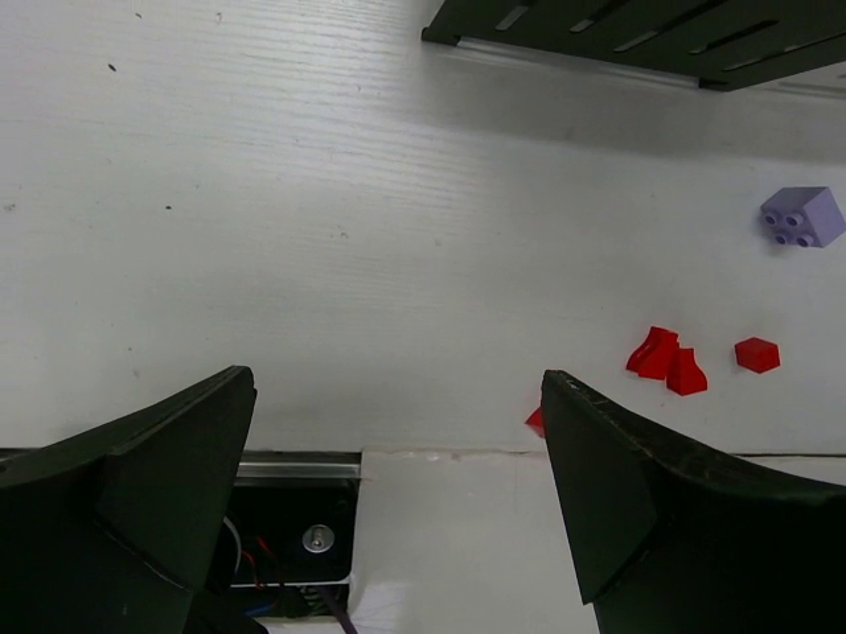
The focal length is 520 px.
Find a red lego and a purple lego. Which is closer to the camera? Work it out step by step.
Red lego: at (756, 355), depth ≈ 33.7 cm
Purple lego: at (803, 217), depth ≈ 30.5 cm
Compare the depths: 30.5 < 33.7
Closer to the camera: purple lego
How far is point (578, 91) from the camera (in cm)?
29.4
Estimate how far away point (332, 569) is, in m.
0.335
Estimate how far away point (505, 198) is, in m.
0.302
